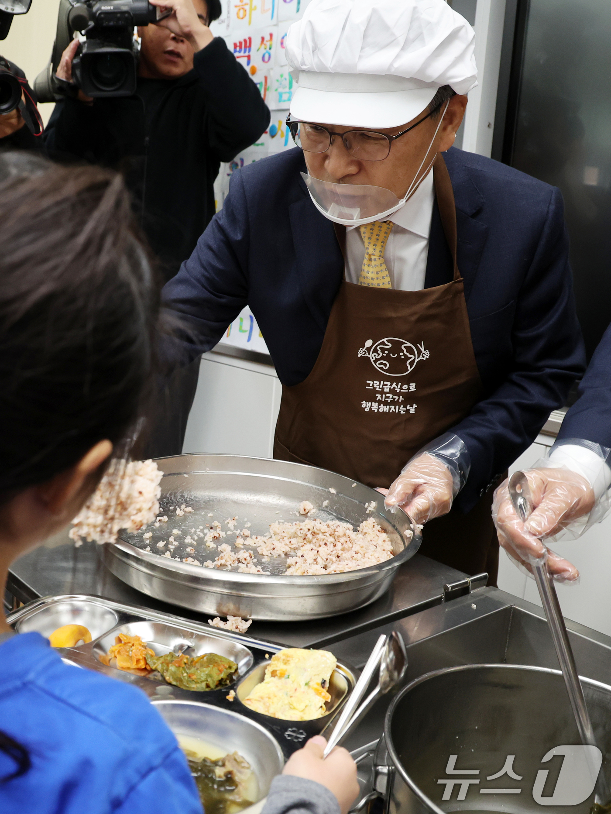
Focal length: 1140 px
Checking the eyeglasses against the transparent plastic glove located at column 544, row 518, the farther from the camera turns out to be the eyeglasses.
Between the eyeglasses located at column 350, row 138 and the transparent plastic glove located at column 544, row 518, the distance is 47.3cm.
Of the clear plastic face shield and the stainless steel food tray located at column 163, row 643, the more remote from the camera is the clear plastic face shield.
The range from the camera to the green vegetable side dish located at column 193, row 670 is 95.2cm.
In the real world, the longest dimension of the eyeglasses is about 16.5cm.
